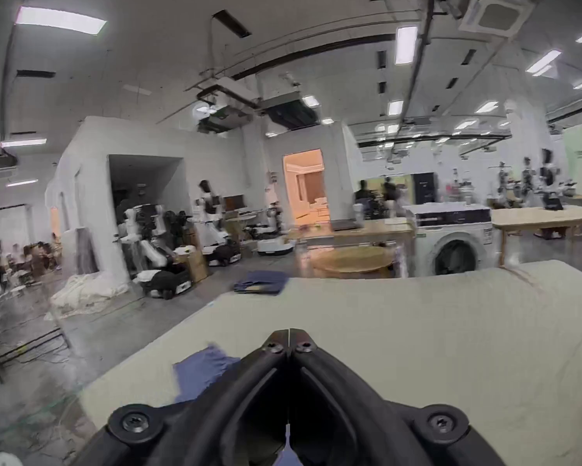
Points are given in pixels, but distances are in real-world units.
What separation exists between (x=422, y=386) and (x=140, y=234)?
3142 mm

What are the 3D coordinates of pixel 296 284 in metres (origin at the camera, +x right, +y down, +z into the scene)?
(0.030, 0.272, 1.151)

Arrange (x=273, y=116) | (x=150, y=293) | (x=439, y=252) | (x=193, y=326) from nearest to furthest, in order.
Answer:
(x=193, y=326) → (x=439, y=252) → (x=150, y=293) → (x=273, y=116)

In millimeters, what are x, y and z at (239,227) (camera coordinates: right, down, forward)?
(-1109, -127, 4718)

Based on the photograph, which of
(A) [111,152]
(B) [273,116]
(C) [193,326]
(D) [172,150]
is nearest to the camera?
(C) [193,326]

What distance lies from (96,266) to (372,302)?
4239 millimetres

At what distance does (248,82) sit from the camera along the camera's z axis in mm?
5356

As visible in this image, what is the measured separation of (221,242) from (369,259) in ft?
8.938

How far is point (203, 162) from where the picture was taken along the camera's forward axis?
5.154 metres

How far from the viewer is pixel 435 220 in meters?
1.255

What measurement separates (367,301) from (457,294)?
396 mm

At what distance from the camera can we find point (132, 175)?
444.5cm

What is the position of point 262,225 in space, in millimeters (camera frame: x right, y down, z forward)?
(-550, -143, 4237)

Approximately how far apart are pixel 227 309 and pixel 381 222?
142.9cm

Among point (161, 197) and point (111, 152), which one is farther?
point (161, 197)

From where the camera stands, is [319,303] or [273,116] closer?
[319,303]

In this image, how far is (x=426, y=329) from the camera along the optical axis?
0.581 meters

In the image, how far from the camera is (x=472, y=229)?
115.8 cm

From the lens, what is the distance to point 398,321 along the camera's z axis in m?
0.665

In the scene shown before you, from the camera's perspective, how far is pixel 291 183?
699.5 cm

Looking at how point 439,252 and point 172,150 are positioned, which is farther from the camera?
point 172,150

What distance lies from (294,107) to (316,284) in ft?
16.752

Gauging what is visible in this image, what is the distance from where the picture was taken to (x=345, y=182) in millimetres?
6169
